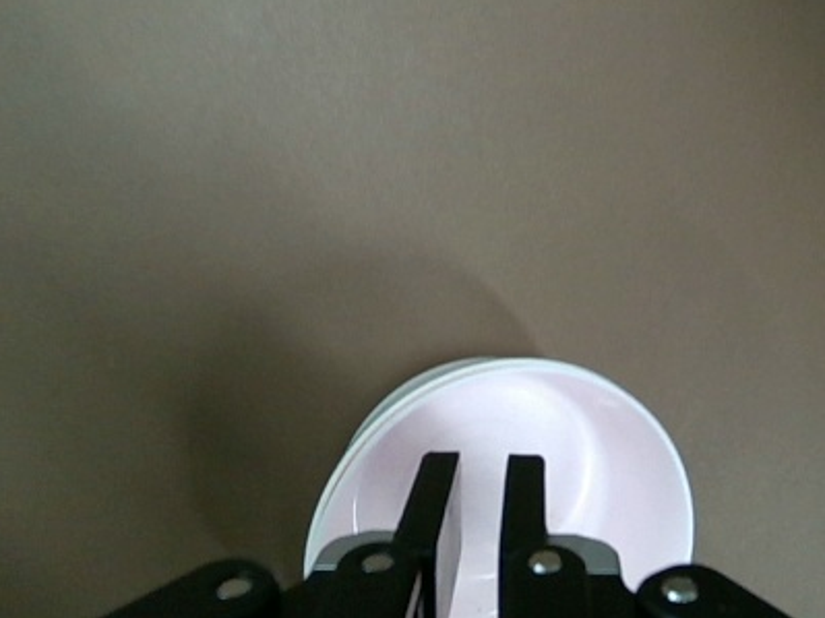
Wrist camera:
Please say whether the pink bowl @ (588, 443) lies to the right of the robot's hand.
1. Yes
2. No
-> 1.
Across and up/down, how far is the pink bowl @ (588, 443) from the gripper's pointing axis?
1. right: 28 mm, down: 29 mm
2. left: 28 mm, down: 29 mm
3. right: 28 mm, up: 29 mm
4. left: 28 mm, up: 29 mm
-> 1.
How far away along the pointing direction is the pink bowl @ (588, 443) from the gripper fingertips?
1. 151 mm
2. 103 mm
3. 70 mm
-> 2.
